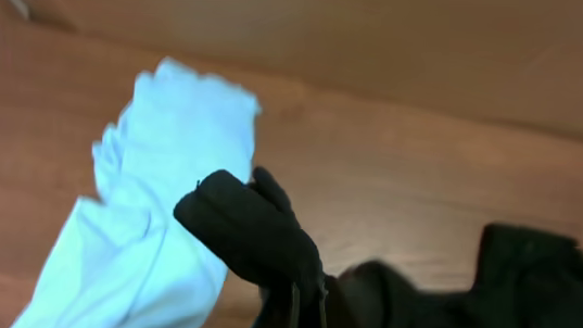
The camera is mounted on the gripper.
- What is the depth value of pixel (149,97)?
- 54.0 cm.
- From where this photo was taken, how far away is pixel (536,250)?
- 48.3 cm.
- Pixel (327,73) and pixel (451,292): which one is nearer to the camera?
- Pixel (451,292).
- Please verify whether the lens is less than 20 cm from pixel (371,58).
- No.
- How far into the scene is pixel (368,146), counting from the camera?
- 55.0 cm.
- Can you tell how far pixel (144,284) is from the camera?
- 42.8 cm.
